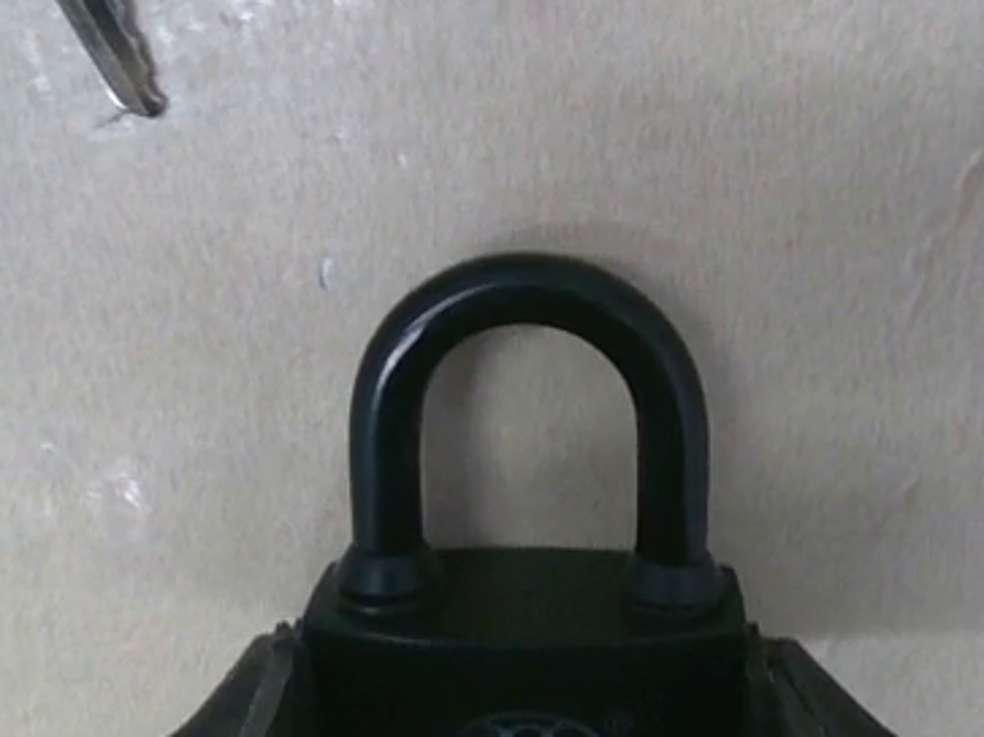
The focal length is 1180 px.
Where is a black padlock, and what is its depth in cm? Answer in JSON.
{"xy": [527, 667], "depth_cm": 12.6}
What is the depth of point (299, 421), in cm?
15.2
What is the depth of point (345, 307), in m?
0.146
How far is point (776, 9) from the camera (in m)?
0.129
